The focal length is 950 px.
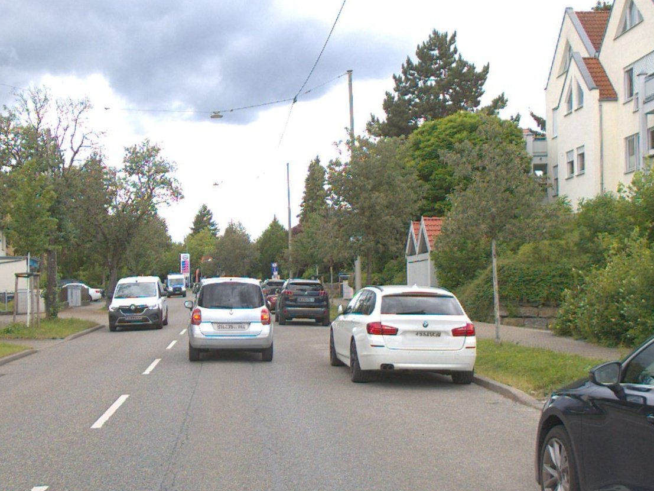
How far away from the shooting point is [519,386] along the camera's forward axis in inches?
555

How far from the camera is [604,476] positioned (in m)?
5.66

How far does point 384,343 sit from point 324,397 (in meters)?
1.75

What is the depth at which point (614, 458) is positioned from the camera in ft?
18.4

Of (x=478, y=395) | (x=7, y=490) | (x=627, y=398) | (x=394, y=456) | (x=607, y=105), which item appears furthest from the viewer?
(x=607, y=105)

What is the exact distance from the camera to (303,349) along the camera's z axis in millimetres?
21930

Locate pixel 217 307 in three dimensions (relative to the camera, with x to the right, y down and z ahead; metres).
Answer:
(-2.03, 1.10, 17.63)

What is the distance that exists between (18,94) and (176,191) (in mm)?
19606

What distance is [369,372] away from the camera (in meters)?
14.8

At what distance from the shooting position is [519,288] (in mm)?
33352

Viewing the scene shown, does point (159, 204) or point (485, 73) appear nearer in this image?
point (159, 204)

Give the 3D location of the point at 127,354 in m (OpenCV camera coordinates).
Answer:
(-4.53, 2.36, 21.36)

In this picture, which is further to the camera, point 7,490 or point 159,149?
point 159,149

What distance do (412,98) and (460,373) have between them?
5177 cm

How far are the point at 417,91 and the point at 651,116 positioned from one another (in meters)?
28.6

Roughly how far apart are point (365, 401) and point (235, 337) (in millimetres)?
5434

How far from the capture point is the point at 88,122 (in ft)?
114

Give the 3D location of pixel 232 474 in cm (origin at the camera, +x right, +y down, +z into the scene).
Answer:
(-76, 174, 757)

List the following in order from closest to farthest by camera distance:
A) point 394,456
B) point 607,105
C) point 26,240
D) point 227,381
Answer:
1. point 394,456
2. point 227,381
3. point 26,240
4. point 607,105

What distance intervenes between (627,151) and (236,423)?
33.2 metres

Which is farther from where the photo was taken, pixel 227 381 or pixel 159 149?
pixel 159 149

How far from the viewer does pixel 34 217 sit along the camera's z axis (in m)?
28.9

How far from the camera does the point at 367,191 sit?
34.1 metres
